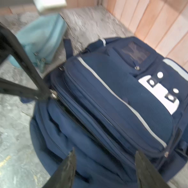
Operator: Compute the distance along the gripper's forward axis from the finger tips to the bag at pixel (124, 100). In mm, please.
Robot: Looks like 120 millimetres.
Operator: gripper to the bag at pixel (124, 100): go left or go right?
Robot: Going by the photo, right.
